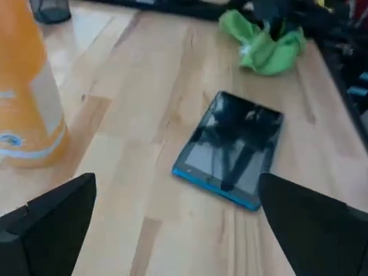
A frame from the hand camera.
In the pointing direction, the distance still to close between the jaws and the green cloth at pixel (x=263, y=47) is 0.384m.
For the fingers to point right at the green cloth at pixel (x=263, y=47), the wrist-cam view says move up.
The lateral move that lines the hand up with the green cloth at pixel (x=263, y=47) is 0.185m right.
